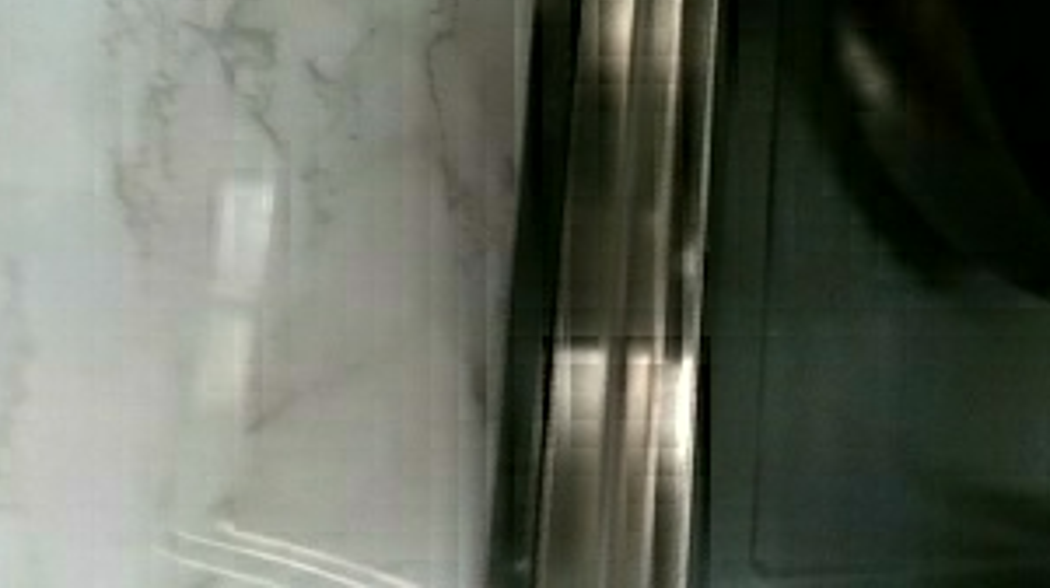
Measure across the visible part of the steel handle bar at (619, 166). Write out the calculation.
Actual size ≈ 3.0 cm
Edges: (569, 164), (708, 172)
Apparent size = √((708 - 569)² + (172 - 164)²) = 139 px
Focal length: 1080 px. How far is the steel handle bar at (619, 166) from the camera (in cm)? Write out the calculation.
Depth = focal length · actual size / apparent size = 1080 · 3.0 / 139 = 23.3 cm
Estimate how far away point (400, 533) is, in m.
0.239
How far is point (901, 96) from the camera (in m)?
0.229
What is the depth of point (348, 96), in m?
0.241
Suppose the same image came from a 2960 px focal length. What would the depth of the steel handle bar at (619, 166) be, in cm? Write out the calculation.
Depth = focal length · actual size / apparent size = 2960 · 3.0 / 139 = 63.9 cm
